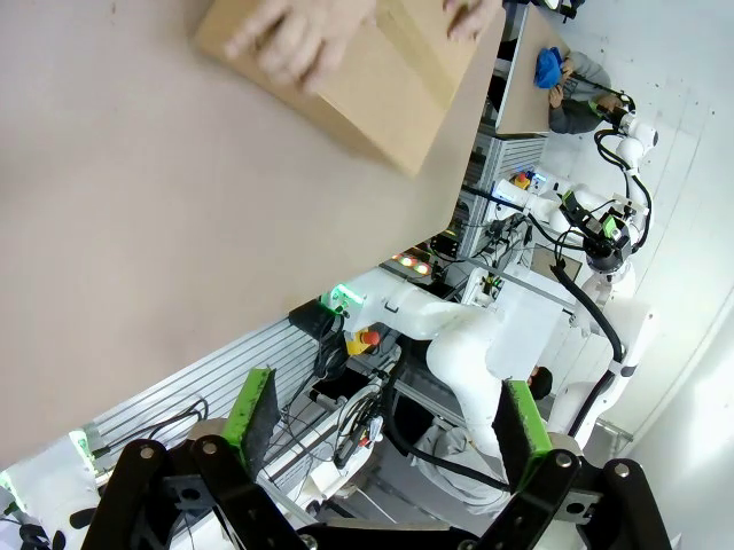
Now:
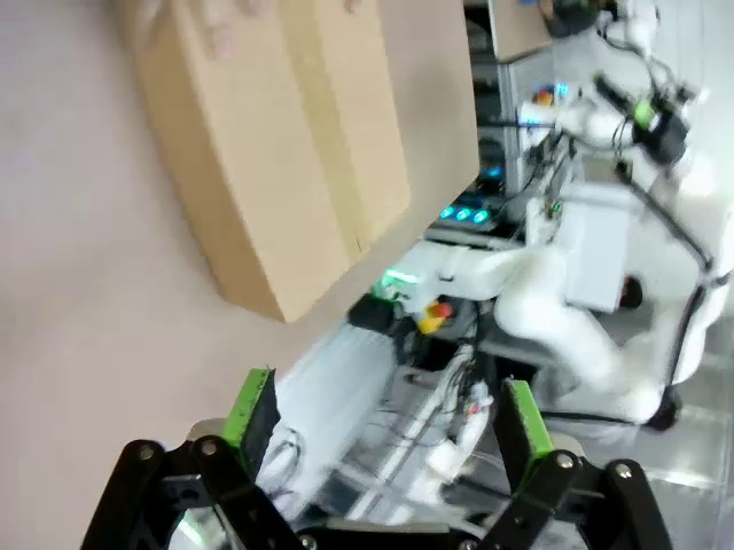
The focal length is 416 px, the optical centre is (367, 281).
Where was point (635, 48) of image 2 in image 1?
[623, 164]
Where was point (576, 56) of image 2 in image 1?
[564, 153]
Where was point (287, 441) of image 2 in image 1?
[198, 410]
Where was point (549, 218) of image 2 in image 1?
[487, 290]
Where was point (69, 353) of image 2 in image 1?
[62, 245]
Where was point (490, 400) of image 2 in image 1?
[380, 437]
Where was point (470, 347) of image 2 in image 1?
[381, 382]
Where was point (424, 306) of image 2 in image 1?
[358, 329]
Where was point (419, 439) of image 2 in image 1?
[310, 449]
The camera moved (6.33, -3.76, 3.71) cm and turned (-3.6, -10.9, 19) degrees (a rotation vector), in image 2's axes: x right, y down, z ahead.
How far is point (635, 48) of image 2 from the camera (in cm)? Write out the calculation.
In image 1: (623, 164)
Lens distortion: too large to triangulate
Depth by eye ≈ 123.4 cm
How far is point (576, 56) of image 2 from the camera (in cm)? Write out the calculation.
In image 1: (564, 153)
Lens distortion: too large to triangulate
Depth by eye ≈ 230.1 cm
